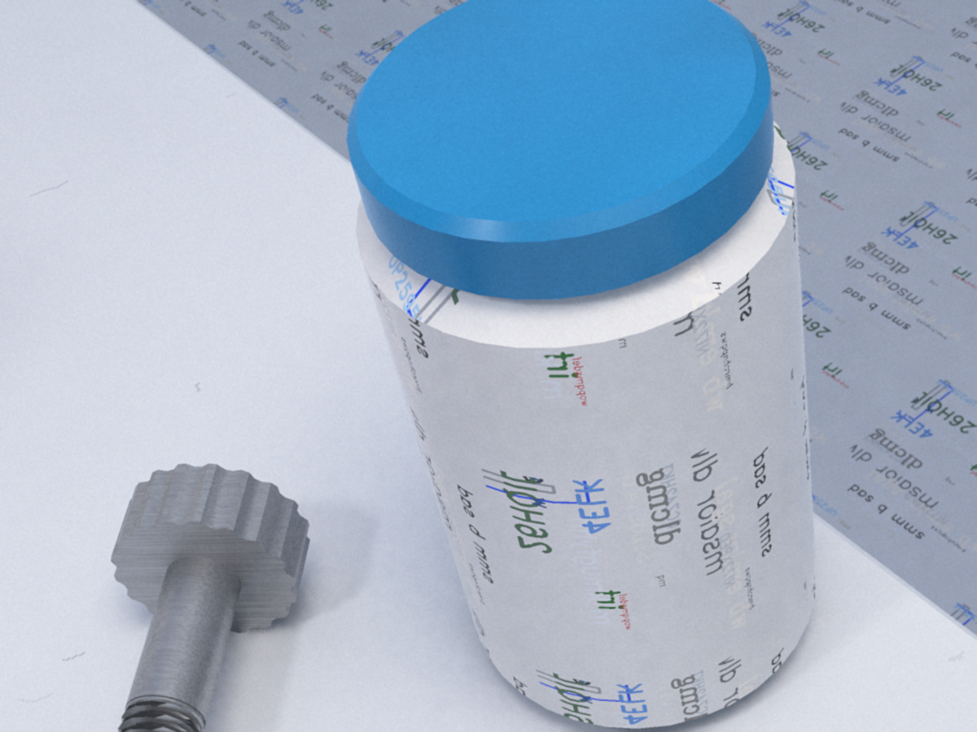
* **farther from viewpoint the jar located at [599, 342] vs the spot at [536, 614]:** spot at [536, 614]
* **the spot at [657, 515] distance from viewpoint (metres):** 0.263
* **est. distance the spot at [616, 606] to the jar located at [599, 342] (metres):** 0.064
* **farther one between the spot at [616, 606] and the spot at [159, 398]:** spot at [159, 398]
* **range to the spot at [584, 475] (metres):** 0.255
* **the spot at [830, 451] compared to the spot at [196, 715], nearer:** spot at [196, 715]
* **straight-line distance the spot at [657, 515] to the spot at [536, 614] (metres):** 0.037
